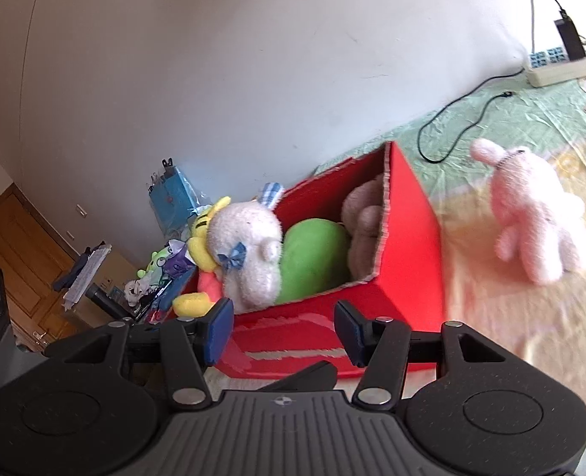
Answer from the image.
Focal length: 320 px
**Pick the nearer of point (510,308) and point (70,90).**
That's point (510,308).

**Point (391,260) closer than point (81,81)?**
yes

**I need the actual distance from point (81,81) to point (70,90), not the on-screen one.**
The distance is about 0.107 m.

